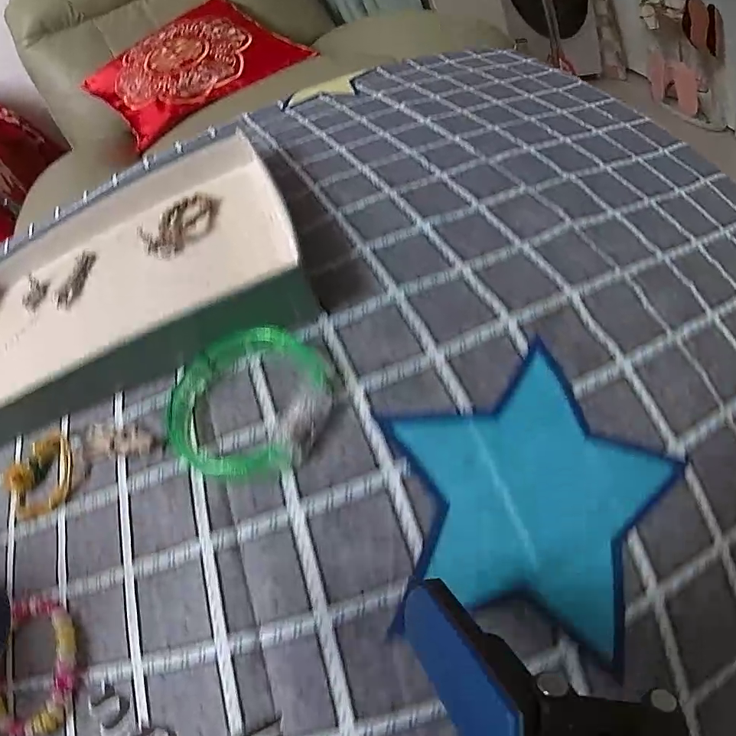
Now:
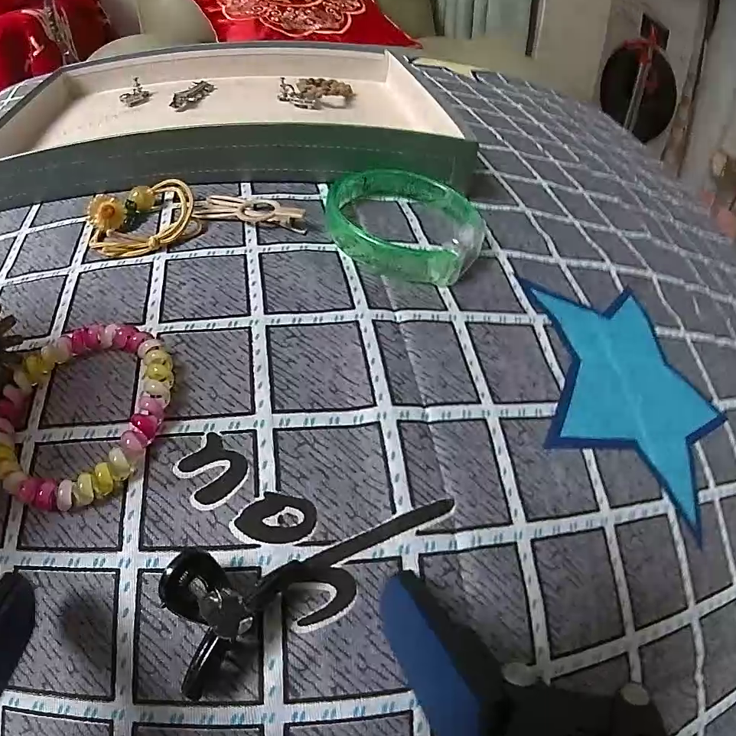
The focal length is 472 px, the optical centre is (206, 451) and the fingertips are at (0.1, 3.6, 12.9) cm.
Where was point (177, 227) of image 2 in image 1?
[67, 480]
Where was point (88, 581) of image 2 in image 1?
out of view
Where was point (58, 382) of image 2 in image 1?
[17, 642]
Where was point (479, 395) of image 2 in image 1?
[312, 604]
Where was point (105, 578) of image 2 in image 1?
out of view
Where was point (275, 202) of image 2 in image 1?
[138, 419]
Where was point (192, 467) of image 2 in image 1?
[98, 705]
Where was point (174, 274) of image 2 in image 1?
[72, 534]
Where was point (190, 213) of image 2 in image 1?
[75, 461]
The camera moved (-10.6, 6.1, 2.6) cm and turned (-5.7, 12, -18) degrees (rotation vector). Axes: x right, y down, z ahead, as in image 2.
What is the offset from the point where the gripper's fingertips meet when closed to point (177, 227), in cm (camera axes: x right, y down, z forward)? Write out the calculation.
Same point in image 1: (67, 480)
Lens distortion: noticeable, but triangulation still works here
Without the rotation = (67, 480) rotated by (5.7, -12, 18) degrees = (-43, 369)
Shift in x = -43 − 177 = -220 px
Pixels from centre = -43 − 206 = -249 px
Depth = (focal length × move right − pixels from centre × move ahead) ÷ shift = (472 × (-10.6) − (-249) × 2.6) ÷ (-220) = (-5003.2 − (-647.4)) ÷ (-220) = -4355.8 ÷ (-220) = 19.8 cm
Right of the camera ≈ -1.3 cm
Down from the camera ≈ -10.2 cm
Offset = (right, down, depth) − fingertips = (-1.3, -10.2, 19.8) − (0.1, 3.6, 12.9) = (-1.4, -13.8, 6.9) cm
If I closed now, would that point be between the fingertips? no
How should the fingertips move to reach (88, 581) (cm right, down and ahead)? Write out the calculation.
Same point in image 1: out of view, so can't triangulate
Estimated depth ≈ 12.7 cm
Right of the camera ≈ -3.3 cm
Down from the camera ≈ 3.7 cm
Offset = (right, down, depth) − fingertips = (-3.3, 3.7, 12.7) − (0.1, 3.6, 12.9) = (-3.4, 0.1, -0.2) cm
If I closed now, would that point be between the fingertips? maybe
